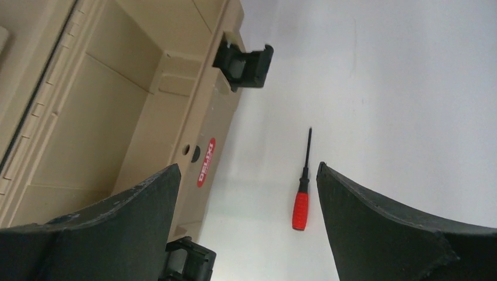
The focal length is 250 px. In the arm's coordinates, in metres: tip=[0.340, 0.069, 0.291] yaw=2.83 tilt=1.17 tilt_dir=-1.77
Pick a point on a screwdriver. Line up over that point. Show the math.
Screwdriver: at (302, 192)
Where the gripper would land: (291, 193)
Error right in the picture ≈ 0.018 m
Error up in the picture ≈ 0.000 m
Picture right, in the arm's axes = (cos(yaw), sin(yaw)) = (cos(2.83), sin(2.83)) = (-0.952, 0.307)
Picture up, in the arm's axes = (-sin(yaw), cos(yaw)) = (-0.307, -0.952)
Move = error right × picture right + error up × picture up = 0.018 × (-0.952, 0.307) + 0.000 × (-0.307, -0.952) = (-0.017, 0.006) m
Target = tip + move = (0.340, 0.069) + (-0.017, 0.006) = (0.323, 0.075) m
Distance to move = √((-0.017)² + 0.006²) = 0.018 m
Lined up before the move (within 0.02 m)? 0.018 < 0.02, so yes
